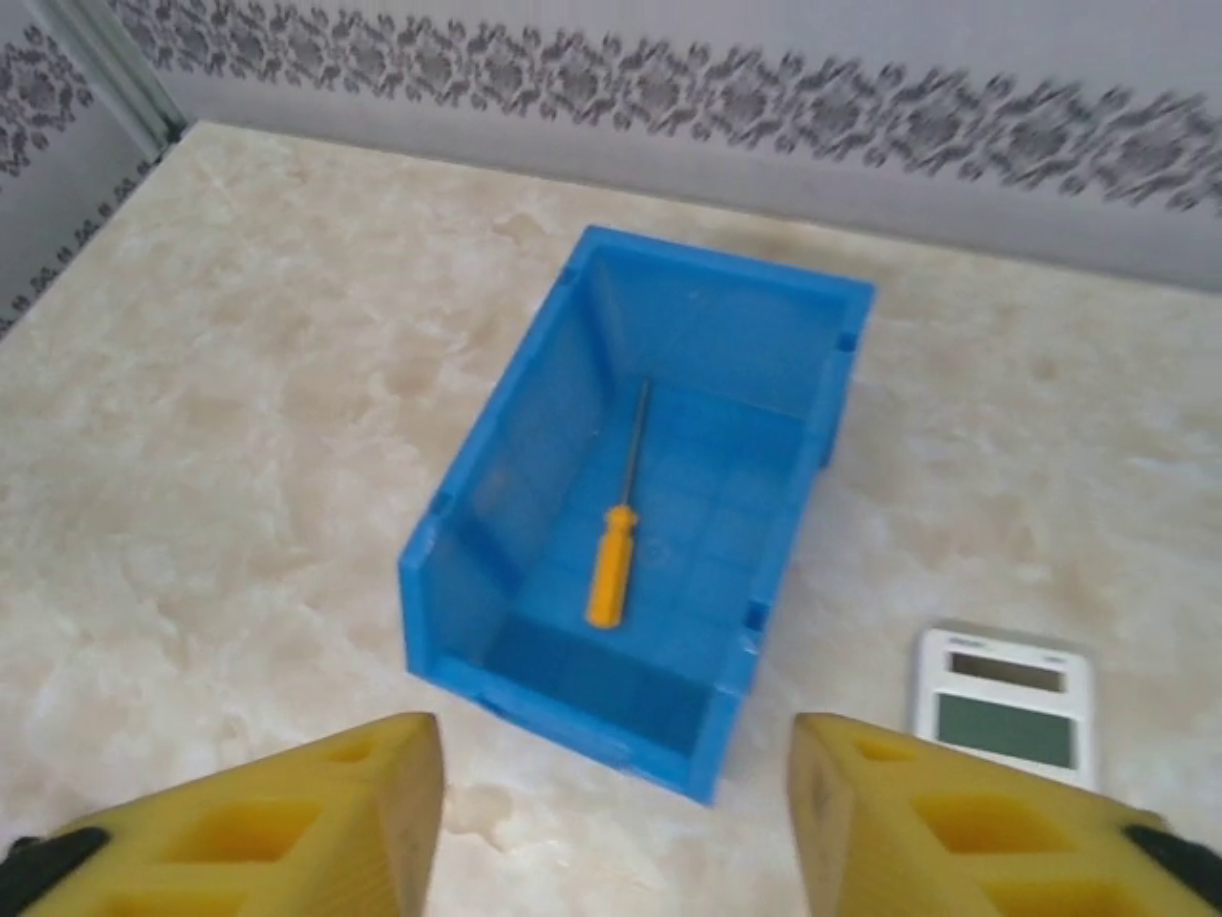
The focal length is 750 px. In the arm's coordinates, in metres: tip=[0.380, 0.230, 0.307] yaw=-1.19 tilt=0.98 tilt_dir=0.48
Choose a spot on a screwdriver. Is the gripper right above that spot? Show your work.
Screwdriver: pixel (608, 587)
Going straight down, the gripper lands at: (710, 859)
Offset right in the picture ≈ -0.043 m
Offset up in the picture ≈ 0.128 m
Picture right, in the arm's axes = (cos(yaw), sin(yaw)) = (cos(-1.19), sin(-1.19)) = (0.372, -0.928)
Picture up, in the arm's axes = (-sin(yaw), cos(yaw)) = (0.928, 0.372)
Move = offset right * picture right + offset up * picture up = -0.043 * (0.372, -0.928) + 0.128 * (0.928, 0.372) = (0.103, 0.088) m
Goal = tip + move = (0.380, 0.230) + (0.103, 0.088) = (0.483, 0.318) m
Length of the move = sqrt(0.103^2 + 0.088^2) = 0.135 m
Lined up (within 0.02 m)? 0.135 >= 0.02, so no
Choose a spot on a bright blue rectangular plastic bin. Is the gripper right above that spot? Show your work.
Bright blue rectangular plastic bin: pixel (745, 344)
Going straight down, the gripper lands at: (710, 859)
Offset right in the picture ≈ 0.040 m
Offset up in the picture ≈ 0.247 m
Picture right, in the arm's axes = (cos(yaw), sin(yaw)) = (cos(-1.19), sin(-1.19)) = (0.372, -0.928)
Picture up, in the arm's axes = (-sin(yaw), cos(yaw)) = (0.928, 0.372)
Move = offset right * picture right + offset up * picture up = 0.040 * (0.372, -0.928) + 0.247 * (0.928, 0.372) = (0.244, 0.055) m
Goal = tip + move = (0.380, 0.230) + (0.244, 0.055) = (0.624, 0.285) m
Length of the move = sqrt(0.244^2 + 0.055^2) = 0.250 m
Lined up (within 0.02 m)? 0.250 >= 0.02, so no
